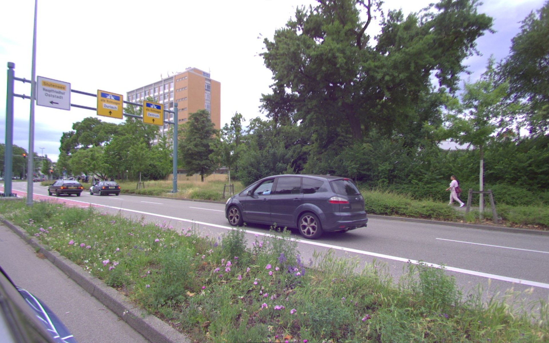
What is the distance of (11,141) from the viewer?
1598 cm

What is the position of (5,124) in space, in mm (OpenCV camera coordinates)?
(-14668, -2475, 15791)

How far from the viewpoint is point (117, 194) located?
86.4 ft

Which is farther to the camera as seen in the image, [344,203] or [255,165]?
[255,165]

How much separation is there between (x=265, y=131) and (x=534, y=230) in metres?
33.5

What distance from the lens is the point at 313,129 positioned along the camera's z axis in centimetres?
2126

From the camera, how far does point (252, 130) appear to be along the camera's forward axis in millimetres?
40847

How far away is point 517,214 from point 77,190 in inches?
1103

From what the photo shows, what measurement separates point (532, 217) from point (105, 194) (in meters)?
28.5

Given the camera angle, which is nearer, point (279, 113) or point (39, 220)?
point (39, 220)

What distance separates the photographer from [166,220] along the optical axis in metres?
10.2

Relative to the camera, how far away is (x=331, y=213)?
21.7 ft

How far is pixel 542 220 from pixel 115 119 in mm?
23296

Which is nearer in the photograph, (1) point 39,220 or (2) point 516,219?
(1) point 39,220

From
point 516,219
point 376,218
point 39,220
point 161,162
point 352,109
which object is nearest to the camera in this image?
point 376,218

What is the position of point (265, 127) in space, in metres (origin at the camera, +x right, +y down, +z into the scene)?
(-0.68, -5.59, 38.02)

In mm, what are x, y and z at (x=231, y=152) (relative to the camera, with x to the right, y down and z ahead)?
(-2597, -1143, 19004)

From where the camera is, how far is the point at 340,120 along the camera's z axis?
24348 millimetres

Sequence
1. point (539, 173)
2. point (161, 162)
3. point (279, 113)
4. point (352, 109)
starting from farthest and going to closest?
point (161, 162) → point (279, 113) → point (352, 109) → point (539, 173)

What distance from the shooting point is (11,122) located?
1597cm

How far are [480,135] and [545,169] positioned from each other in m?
6.95

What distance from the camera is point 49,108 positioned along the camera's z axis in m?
17.3

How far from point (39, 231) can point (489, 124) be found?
13.7m
